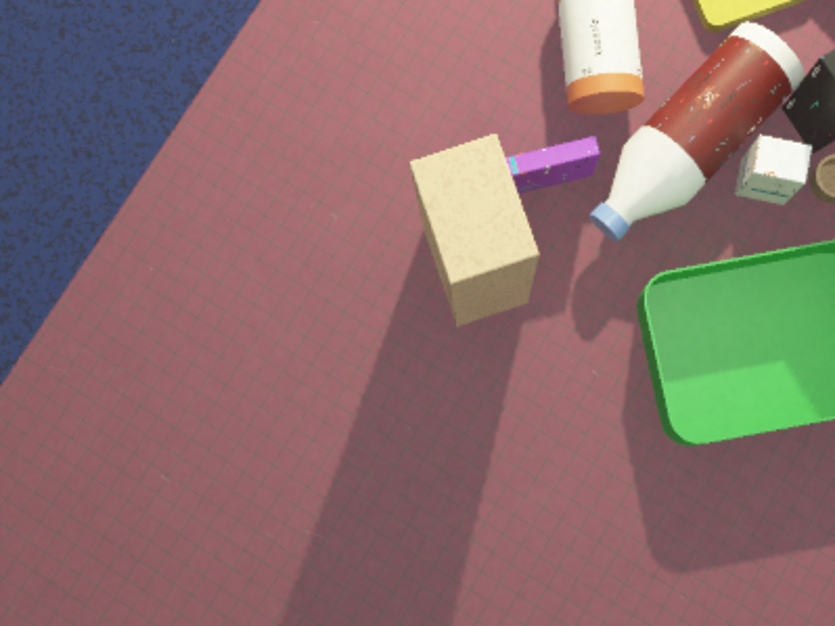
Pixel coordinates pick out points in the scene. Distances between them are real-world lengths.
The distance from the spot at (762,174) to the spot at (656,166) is 0.079 m.
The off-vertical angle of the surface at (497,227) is 90°.
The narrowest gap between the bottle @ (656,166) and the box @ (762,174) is 0.006 m.
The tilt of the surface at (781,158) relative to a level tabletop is 0°.
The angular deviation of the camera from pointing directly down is 9°.
